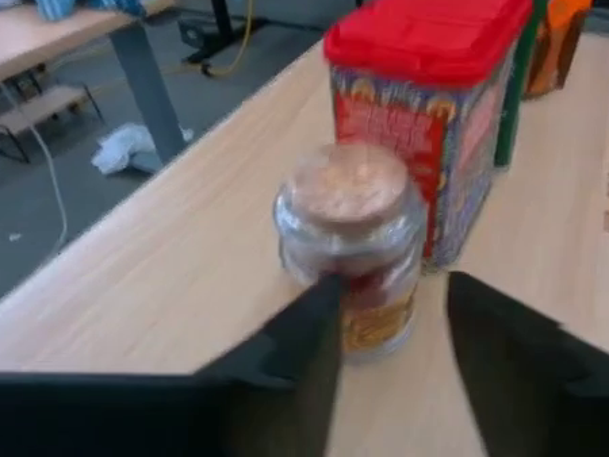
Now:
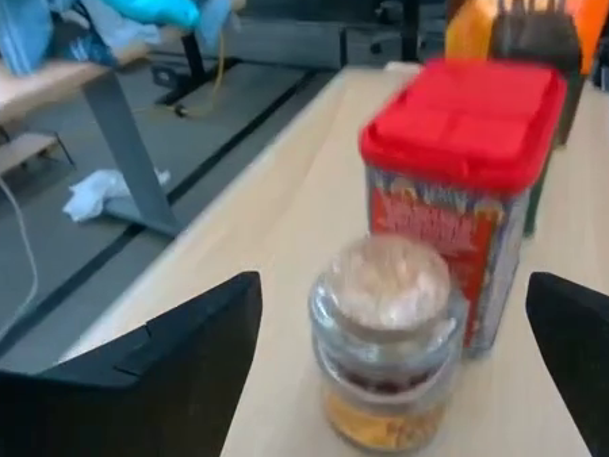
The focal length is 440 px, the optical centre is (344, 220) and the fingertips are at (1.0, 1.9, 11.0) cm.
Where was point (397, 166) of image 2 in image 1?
[354, 66]
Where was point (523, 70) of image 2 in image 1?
out of view
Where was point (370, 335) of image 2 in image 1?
[327, 226]
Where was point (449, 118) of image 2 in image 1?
[408, 22]
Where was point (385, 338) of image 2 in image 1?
[340, 230]
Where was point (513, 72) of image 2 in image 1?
out of view
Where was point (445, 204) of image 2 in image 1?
[400, 103]
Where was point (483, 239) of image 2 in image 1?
[437, 139]
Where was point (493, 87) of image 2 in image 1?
out of view
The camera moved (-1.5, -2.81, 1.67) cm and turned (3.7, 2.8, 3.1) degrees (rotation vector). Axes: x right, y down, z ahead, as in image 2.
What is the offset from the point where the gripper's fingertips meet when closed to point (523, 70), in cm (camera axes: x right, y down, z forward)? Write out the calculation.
In image 1: out of view, so can't triangulate
Depth ≈ 14.5 cm
Right of the camera = (x - centre x) * depth / focal length = (523 - 344) * 14.5 / 440 = 5.9 cm
Down from the camera = (y - centre y) * depth / focal length = (70 - 220) * 14.5 / 440 = -4.9 cm
From the fingertips = (right, down, depth) - fingertips = (5.9, -4.9, 14.5) - (1.0, 1.9, 11.0) = (4.9, -6.8, 3.5) cm
Would the fingertips close on that exact spot? no
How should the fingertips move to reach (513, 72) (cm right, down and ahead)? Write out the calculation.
In image 1: out of view, so can't triangulate
Depth ≈ 14.5 cm
Right of the camera = (x - centre x) * depth / focal length = (513 - 344) * 14.5 / 440 = 5.6 cm
Down from the camera = (y - centre y) * depth / focal length = (72 - 220) * 14.5 / 440 = -4.9 cm
From the fingertips = (right, down, depth) - fingertips = (5.6, -4.9, 14.5) - (1.0, 1.9, 11.0) = (4.6, -6.8, 3.5) cm
Would the fingertips close on that exact spot? no
